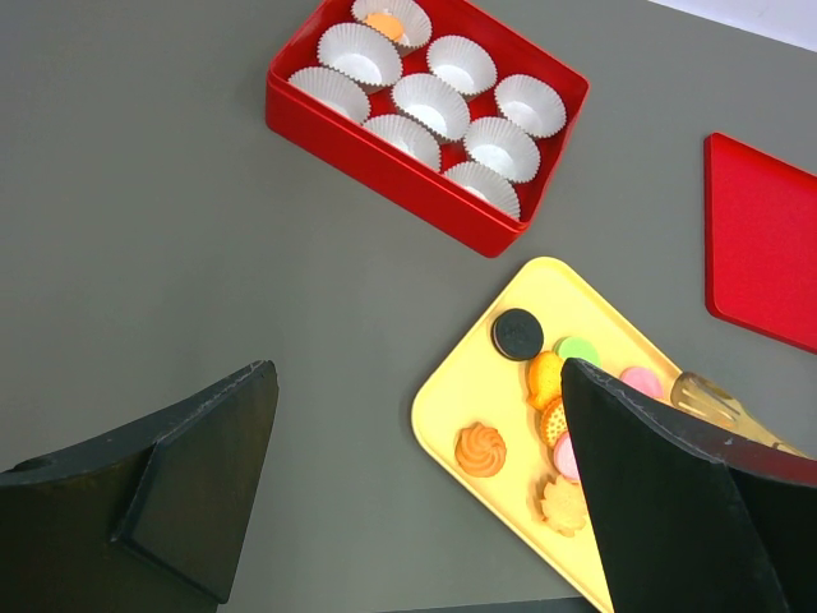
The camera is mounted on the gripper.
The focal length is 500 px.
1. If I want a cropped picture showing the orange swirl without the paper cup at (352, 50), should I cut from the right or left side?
left
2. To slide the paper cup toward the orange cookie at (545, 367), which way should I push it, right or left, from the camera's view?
right
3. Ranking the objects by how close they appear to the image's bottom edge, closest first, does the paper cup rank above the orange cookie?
no
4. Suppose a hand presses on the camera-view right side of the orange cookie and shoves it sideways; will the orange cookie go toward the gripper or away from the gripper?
toward the gripper
